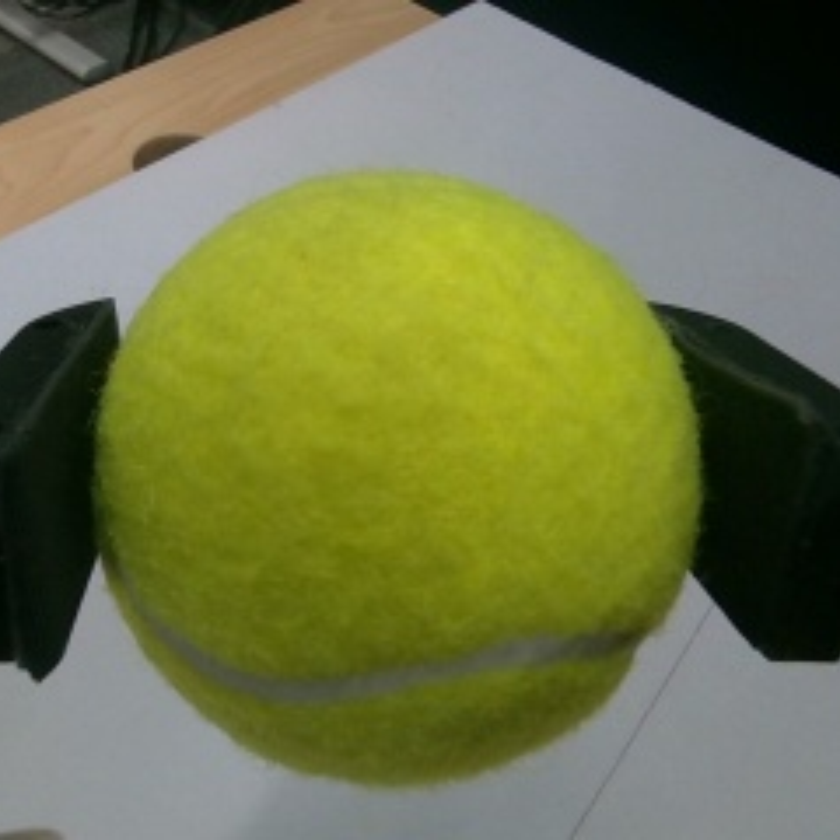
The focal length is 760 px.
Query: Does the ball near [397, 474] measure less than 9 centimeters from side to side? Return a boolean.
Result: true
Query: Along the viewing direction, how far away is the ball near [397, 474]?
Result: roughly 7.0 centimeters
